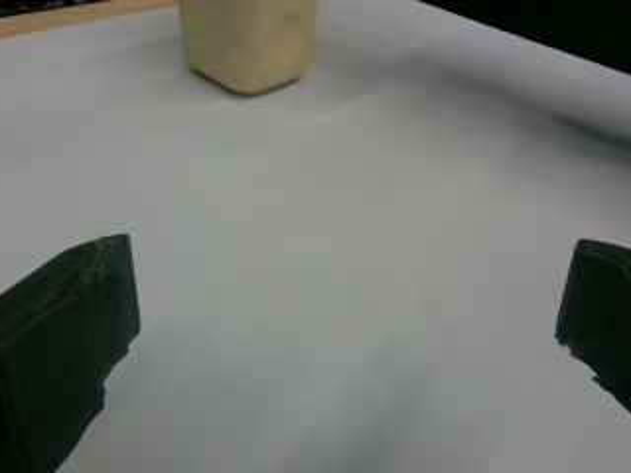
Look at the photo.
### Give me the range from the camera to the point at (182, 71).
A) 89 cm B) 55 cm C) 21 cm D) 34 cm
D)

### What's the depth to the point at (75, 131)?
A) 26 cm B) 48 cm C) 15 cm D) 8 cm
A)

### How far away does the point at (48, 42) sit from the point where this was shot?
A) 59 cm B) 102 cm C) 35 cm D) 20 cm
C)

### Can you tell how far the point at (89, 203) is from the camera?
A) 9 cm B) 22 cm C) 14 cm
B)

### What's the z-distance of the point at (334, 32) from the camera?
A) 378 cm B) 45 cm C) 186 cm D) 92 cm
B)

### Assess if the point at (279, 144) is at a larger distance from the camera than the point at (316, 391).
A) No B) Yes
B)

